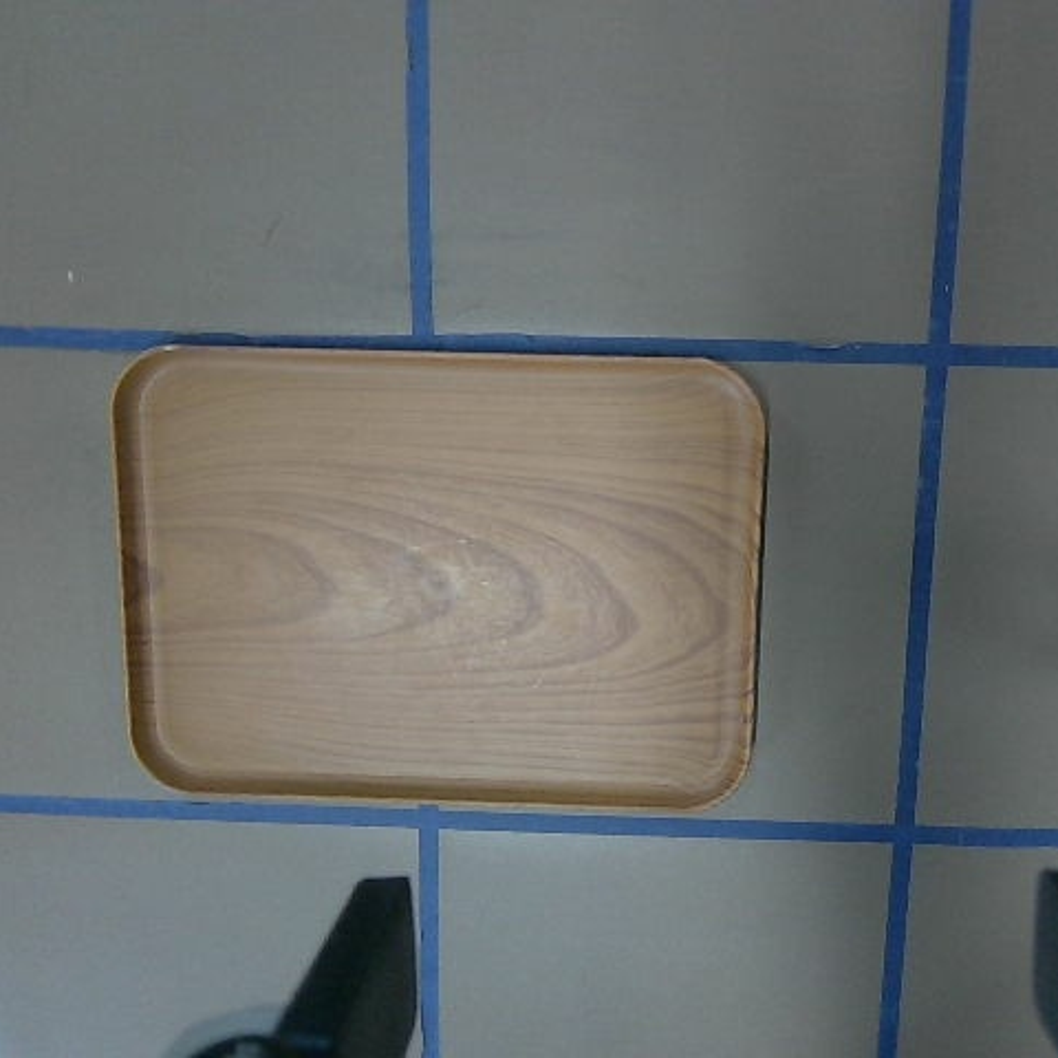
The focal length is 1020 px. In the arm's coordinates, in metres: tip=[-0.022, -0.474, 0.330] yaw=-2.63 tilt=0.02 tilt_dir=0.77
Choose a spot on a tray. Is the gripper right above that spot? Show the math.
Tray: at (424, 574)
Going straight down, the gripper lands at: (684, 567)
Offset right in the picture ≈ -0.129 m
Offset up in the picture ≈ -0.001 m
Picture right, in the arm's axes = (cos(yaw), sin(yaw)) = (cos(-2.63), sin(-2.63)) = (-0.872, -0.490)
Picture up, in the arm's axes = (-sin(yaw), cos(yaw)) = (0.490, -0.872)
Move = offset right · picture right + offset up · picture up = -0.129 · (-0.872, -0.490) + (-0.001) · (0.490, -0.872) = (0.112, 0.064) m
Target = tip + move = (-0.022, -0.474) + (0.112, 0.064) = (0.090, -0.410) m
Distance to move = √(0.112² + 0.064²) = 0.129 m
Lined up (within 0.02 m)? 0.129 ≥ 0.02, so no
